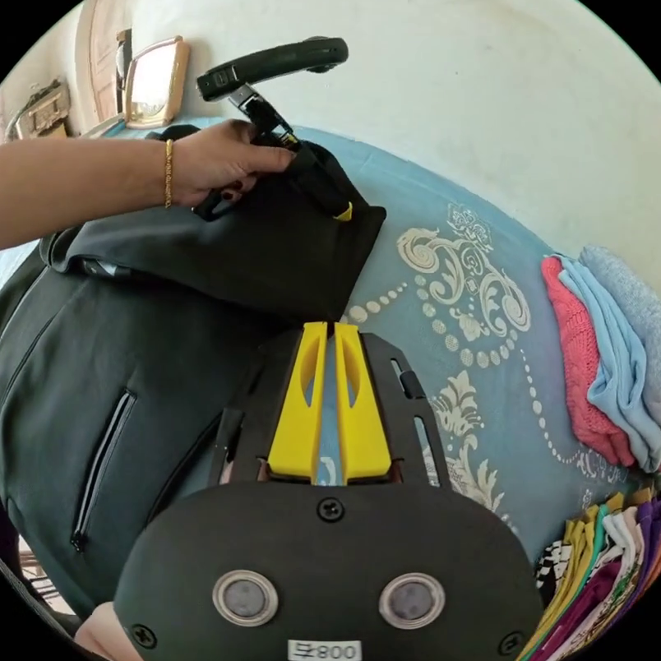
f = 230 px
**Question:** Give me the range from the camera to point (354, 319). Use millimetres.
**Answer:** Roughly 235 mm from the viewpoint.

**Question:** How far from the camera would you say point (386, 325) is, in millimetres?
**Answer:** About 237 mm from the camera.

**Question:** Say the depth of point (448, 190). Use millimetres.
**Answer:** Estimated at 407 mm.

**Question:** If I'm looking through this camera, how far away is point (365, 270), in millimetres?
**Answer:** 268 mm.

